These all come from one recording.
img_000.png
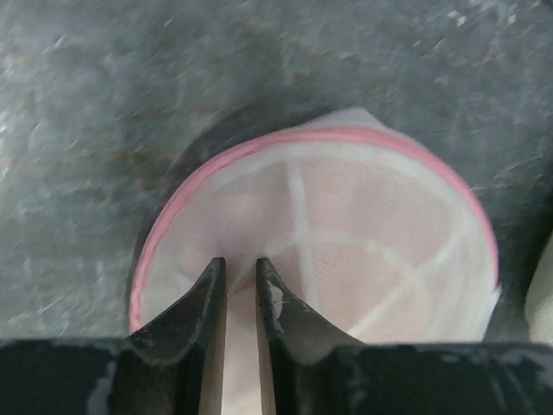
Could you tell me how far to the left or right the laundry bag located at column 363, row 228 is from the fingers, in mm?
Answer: right by 49 mm
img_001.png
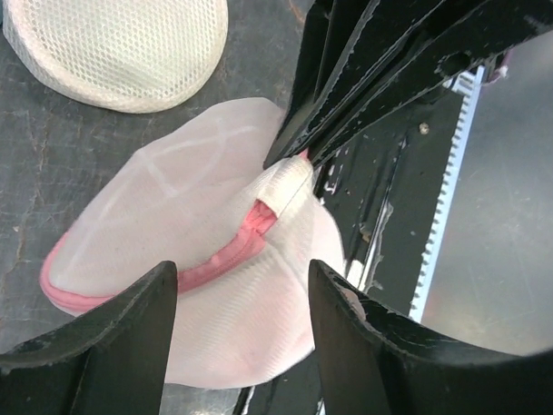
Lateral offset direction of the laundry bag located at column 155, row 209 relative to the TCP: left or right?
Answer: left
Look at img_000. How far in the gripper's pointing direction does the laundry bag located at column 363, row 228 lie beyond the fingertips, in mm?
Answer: 15 mm
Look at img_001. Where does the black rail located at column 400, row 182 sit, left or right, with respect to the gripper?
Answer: right
